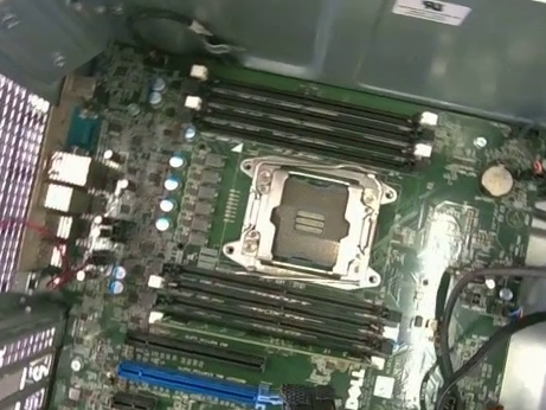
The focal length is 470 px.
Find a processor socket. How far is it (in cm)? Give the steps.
Pixel: (309, 222)
Endpoints: (247, 209), (375, 233)
Span in pixels = √((375 - 247)² + (233 - 209)²) = 130 px
True span ≈ 8.5 cm
Depth = focal length · true span / span in pixels = 470 · 8.5 / 130 = 30.7 cm
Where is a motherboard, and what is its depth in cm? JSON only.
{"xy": [270, 243], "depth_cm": 29.9}
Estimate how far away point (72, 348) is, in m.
0.306
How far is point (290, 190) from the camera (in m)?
0.306
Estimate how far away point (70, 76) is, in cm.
28.7
